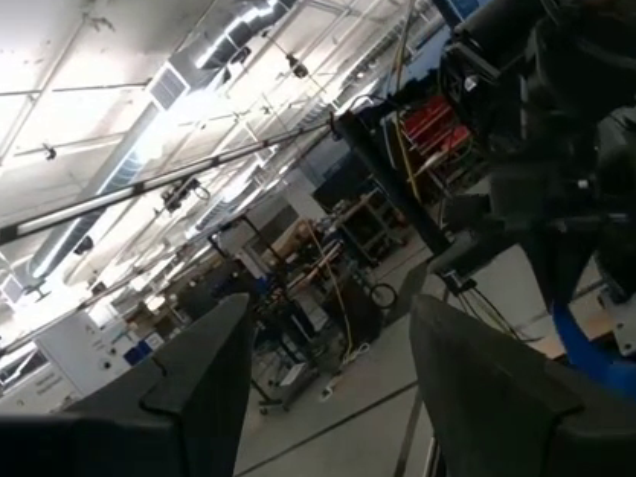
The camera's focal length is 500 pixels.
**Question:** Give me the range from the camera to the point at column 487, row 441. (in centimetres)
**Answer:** It's 7.6 cm away.

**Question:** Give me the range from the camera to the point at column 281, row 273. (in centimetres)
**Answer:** It's 514.3 cm away.

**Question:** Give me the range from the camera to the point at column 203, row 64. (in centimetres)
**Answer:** It's 388.1 cm away.

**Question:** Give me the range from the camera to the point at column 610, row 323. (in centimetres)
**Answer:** It's 74.4 cm away.

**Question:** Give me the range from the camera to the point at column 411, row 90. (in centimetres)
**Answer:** It's 119.2 cm away.

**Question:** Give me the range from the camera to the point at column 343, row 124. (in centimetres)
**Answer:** It's 114.8 cm away.

